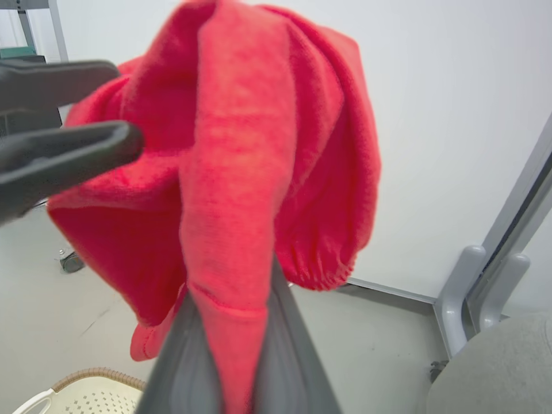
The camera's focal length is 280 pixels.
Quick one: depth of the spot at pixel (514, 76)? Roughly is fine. 45 centimetres
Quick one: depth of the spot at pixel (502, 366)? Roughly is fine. 32 centimetres
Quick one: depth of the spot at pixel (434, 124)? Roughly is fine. 51 centimetres
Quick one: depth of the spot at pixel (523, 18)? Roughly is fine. 42 centimetres
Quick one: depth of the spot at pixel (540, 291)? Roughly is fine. 62 centimetres
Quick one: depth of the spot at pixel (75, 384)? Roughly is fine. 37 centimetres
